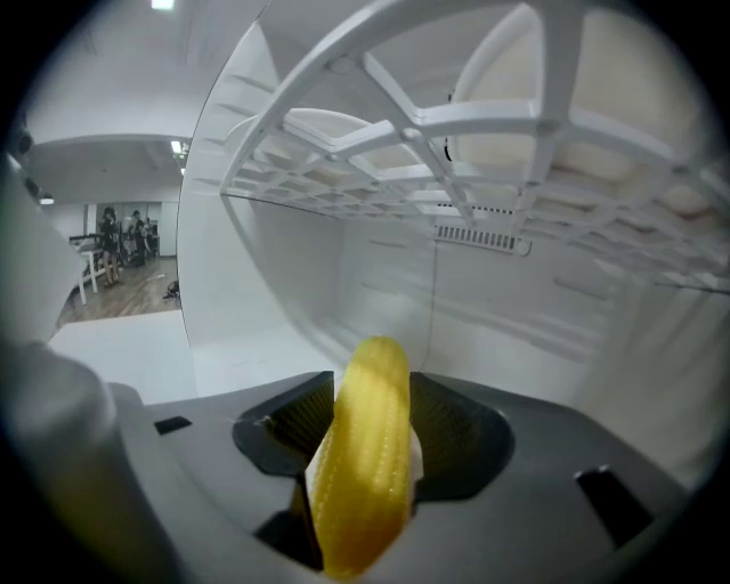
The surface at (x=359, y=264) and the surface at (x=334, y=361) are 13 cm apart.
Depth comparison of the surface at (x=392, y=384) and the surface at (x=284, y=218): the farther is the surface at (x=284, y=218).
The estimated depth of the surface at (x=217, y=314) from the camera is 15 cm.
The distance separating the surface at (x=284, y=218) and the surface at (x=315, y=375) is roughly 16 cm.
